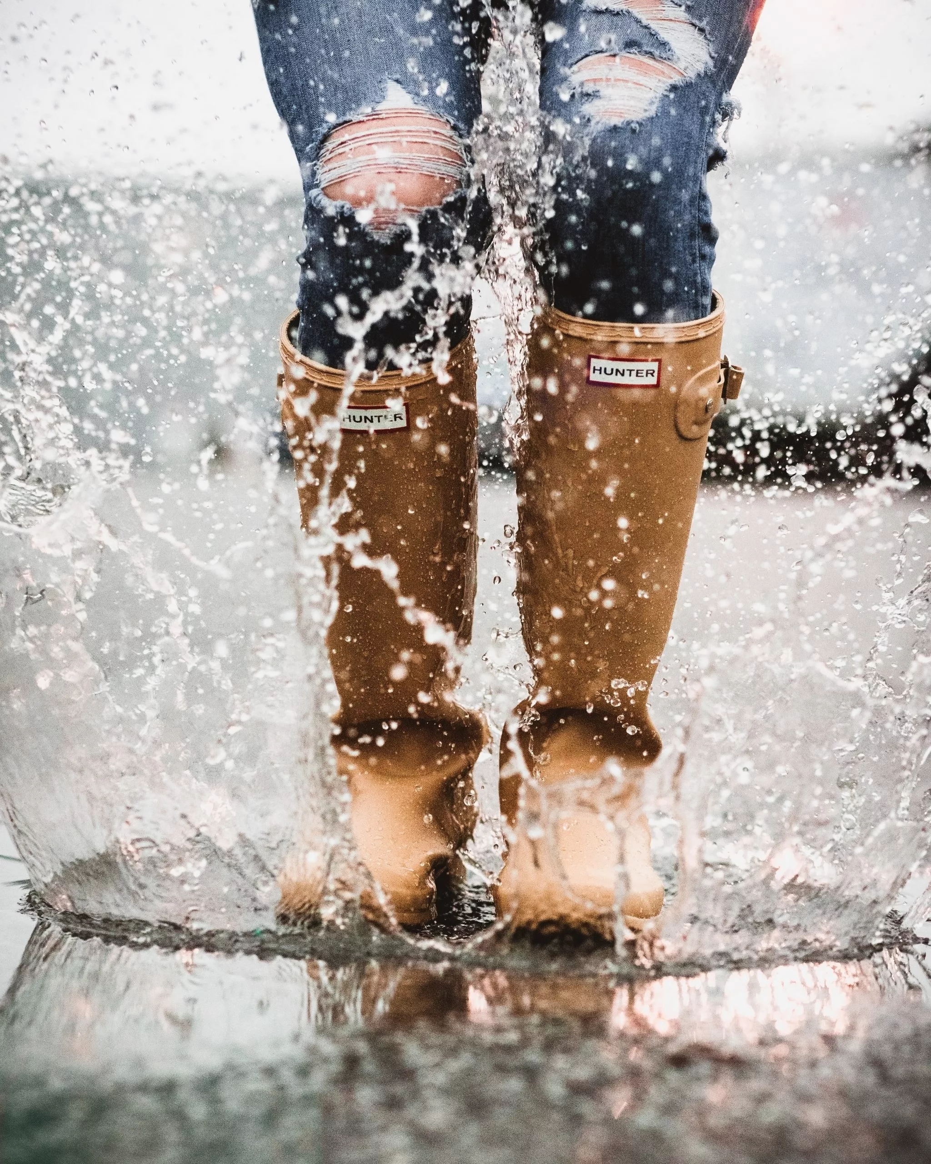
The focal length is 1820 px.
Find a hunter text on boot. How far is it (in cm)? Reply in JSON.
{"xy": [624, 373], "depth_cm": 121.9}
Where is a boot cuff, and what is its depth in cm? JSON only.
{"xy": [367, 376], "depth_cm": 122.8}
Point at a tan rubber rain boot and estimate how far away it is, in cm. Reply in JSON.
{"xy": [598, 602], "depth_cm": 127.4}
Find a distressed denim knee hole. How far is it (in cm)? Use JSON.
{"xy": [391, 164], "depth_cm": 116.1}
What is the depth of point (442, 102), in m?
1.188
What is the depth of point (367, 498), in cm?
126.0
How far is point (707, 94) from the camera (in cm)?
117.7
